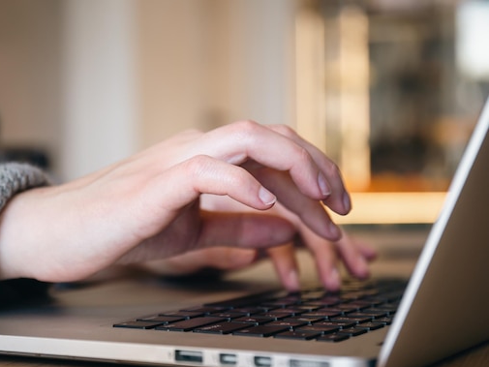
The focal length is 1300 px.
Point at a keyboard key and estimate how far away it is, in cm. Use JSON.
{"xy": [189, 323], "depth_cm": 66.8}
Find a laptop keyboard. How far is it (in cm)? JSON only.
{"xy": [288, 315], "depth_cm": 70.1}
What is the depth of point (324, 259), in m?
0.906
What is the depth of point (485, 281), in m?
0.661
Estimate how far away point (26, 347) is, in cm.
64.9
